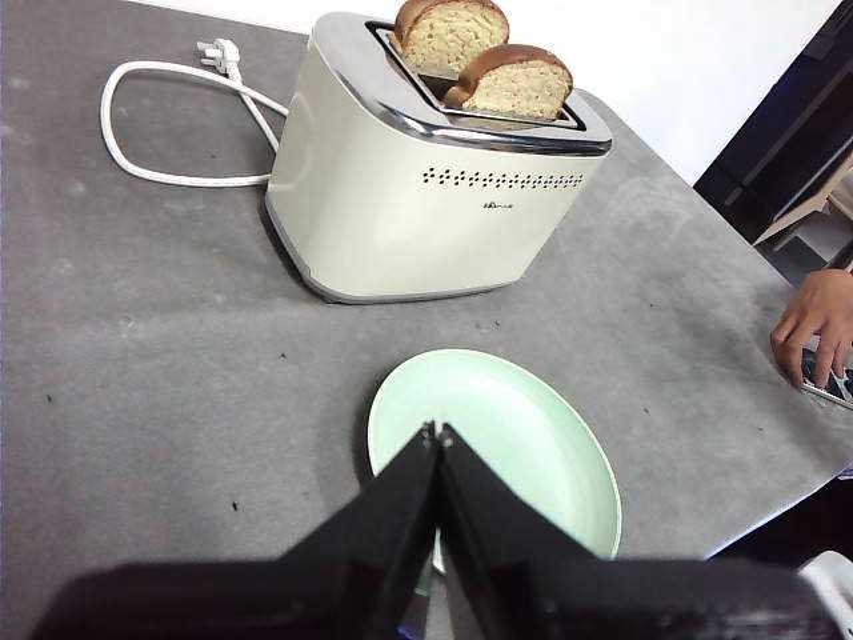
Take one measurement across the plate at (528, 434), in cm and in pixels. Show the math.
Real size ≈ 19.8 cm
Opposite edges: (376, 393), (615, 481)
Size in the image = √((615 − 376)² + (481 − 393)²) = 255 px
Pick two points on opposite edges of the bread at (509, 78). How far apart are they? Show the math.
Real size ≈ 4.8 cm
Opposite edges: (505, 113), (514, 45)
Size in the image = √((514 − 505)² + (113 − 45)²) = 69 px
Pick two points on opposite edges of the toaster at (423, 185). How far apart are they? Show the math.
Real size ≈ 24.2 cm
Opposite edges: (283, 134), (550, 232)
Size in the image = √((550 − 283)² + (232 − 134)²) = 284 px
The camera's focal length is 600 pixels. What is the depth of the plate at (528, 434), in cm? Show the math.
Distance from the camera = focal length × real size / size in the image = 600 × 19.8 / 255 = 46.6 cm
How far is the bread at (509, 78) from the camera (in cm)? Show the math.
Distance from the camera = focal length × real size / size in the image = 600 × 4.8 / 69 = 41.7 cm
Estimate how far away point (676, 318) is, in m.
0.73
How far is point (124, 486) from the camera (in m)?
0.34
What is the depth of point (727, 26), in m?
1.26
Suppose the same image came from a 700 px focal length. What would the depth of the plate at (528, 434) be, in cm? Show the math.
Distance from the camera = focal length × real size / size in the image = 700 × 19.8 / 255 = 54.4 cm
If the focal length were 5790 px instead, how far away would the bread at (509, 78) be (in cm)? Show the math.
Distance from the camera = focal length × real size / size in the image = 5790 × 4.8 / 69 = 402.8 cm
